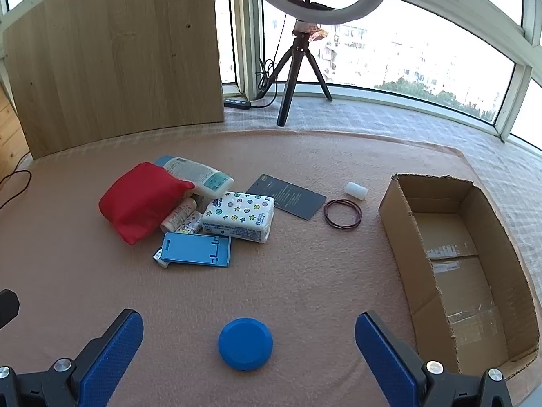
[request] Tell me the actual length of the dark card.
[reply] around 9.5 cm
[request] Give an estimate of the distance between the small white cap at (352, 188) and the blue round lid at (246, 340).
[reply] around 24.2 cm
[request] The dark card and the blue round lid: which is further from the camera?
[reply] the dark card
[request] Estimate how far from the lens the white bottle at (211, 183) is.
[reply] around 29.4 cm
